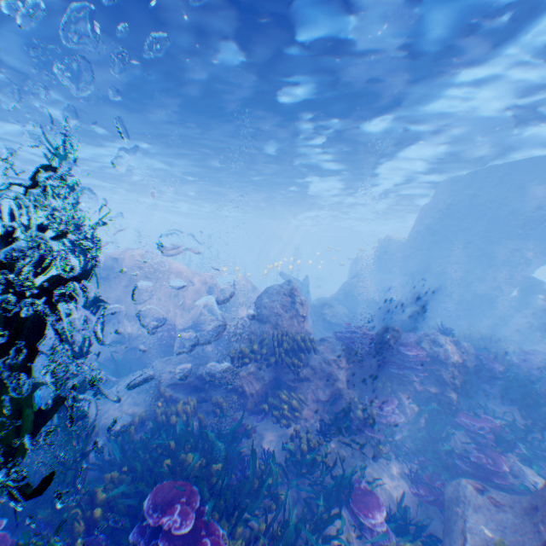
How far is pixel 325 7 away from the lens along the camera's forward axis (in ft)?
25.0

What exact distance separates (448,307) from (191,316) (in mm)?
17243

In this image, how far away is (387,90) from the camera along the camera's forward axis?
438 inches

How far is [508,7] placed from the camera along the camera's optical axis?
7316mm

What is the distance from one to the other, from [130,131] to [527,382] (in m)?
22.3

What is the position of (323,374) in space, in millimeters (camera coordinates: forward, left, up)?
(9070, -1687, -3387)

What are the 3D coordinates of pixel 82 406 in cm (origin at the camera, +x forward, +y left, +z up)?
(507, 354, -248)

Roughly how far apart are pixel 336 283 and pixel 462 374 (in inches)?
2451

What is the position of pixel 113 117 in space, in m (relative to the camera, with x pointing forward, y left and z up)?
(14.75, 8.60, 8.41)

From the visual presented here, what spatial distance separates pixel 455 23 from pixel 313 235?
233 feet

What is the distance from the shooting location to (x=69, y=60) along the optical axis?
10422 millimetres

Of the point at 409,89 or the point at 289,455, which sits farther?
the point at 409,89

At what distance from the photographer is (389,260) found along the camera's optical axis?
2570cm

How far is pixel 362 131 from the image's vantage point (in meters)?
14.7

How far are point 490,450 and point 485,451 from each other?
6.4 inches

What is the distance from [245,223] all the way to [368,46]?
49.9m

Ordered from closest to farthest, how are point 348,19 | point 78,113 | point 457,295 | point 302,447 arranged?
point 302,447 → point 348,19 → point 78,113 → point 457,295

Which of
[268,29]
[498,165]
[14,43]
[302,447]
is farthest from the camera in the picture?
[498,165]

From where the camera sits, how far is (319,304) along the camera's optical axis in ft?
71.3

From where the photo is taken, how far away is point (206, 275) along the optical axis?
1891cm

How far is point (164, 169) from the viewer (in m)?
23.5

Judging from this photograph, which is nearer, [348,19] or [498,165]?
[348,19]

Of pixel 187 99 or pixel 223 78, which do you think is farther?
pixel 187 99
